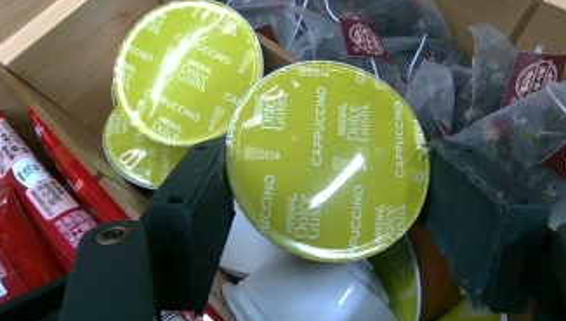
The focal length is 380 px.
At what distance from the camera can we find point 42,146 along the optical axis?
6.12 inches

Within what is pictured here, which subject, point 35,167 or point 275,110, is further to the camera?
point 35,167

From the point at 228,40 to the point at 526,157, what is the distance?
0.351 feet

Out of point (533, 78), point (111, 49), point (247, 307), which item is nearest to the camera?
point (247, 307)

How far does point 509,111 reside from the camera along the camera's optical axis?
0.13 metres

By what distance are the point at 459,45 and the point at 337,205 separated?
0.350 ft

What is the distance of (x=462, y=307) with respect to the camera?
12.2cm

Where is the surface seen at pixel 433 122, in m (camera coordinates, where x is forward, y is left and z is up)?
(0.129, -0.052, 0.013)

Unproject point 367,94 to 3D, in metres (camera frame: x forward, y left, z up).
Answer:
(0.087, -0.020, 0.016)

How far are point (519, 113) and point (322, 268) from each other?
0.284 feet

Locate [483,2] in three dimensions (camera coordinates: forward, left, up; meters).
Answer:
(0.133, -0.074, 0.058)

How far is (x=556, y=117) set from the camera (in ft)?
0.37

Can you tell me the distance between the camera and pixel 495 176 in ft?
0.24

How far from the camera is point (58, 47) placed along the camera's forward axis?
15.5 cm

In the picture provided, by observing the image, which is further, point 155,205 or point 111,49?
point 111,49

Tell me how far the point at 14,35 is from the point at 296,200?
0.466ft

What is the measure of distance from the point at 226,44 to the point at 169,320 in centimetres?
8.8

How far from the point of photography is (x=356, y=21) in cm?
14.4

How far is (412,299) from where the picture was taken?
108mm

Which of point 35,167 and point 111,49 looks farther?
point 111,49

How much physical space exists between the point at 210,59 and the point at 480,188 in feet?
0.31

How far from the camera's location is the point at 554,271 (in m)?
0.06

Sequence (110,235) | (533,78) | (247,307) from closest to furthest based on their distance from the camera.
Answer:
(110,235)
(247,307)
(533,78)
